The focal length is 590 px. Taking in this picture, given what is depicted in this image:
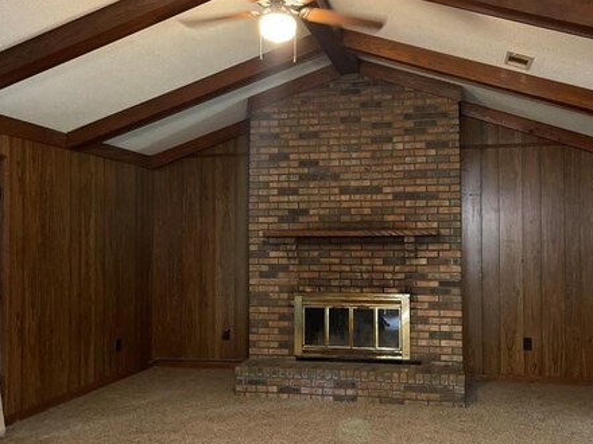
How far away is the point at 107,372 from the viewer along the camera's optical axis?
572 centimetres

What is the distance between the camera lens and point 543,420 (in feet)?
14.3

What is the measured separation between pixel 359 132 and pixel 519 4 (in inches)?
106

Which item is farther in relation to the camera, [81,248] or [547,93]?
[81,248]

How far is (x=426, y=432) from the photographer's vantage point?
4.13m

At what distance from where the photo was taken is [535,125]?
5.50m

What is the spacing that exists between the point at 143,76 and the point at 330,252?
2261 millimetres

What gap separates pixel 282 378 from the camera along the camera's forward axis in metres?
5.16

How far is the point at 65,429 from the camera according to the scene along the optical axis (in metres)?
4.32

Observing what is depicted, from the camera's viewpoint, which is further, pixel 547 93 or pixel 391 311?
pixel 391 311

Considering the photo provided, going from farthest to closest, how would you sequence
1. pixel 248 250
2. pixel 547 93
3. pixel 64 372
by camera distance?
pixel 248 250 → pixel 64 372 → pixel 547 93

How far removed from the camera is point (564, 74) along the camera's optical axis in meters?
3.94

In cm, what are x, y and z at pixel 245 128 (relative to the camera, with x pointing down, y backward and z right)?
(-102, -638, -54)

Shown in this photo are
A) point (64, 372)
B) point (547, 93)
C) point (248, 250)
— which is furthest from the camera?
point (248, 250)

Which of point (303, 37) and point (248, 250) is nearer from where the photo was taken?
point (303, 37)

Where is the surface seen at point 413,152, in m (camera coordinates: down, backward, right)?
(-0.64, -5.37, 1.08)

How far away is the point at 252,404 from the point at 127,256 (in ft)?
6.96

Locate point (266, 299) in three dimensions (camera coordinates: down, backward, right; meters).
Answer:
(0.73, -5.58, -0.28)

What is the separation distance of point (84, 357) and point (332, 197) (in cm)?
267

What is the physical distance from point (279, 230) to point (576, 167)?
2927 millimetres

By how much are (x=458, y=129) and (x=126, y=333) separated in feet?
12.6

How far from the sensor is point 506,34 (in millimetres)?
3597

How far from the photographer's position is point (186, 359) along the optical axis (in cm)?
650
